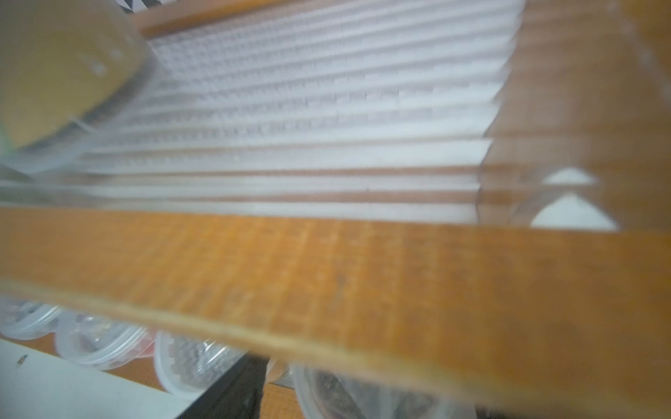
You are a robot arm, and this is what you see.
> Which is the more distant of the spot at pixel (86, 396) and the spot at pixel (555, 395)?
the spot at pixel (86, 396)
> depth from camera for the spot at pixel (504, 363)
0.035 m
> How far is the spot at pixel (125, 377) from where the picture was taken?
0.173 m
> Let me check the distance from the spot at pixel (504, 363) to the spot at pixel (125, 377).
0.250 m
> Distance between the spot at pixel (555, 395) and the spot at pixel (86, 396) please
0.315 m
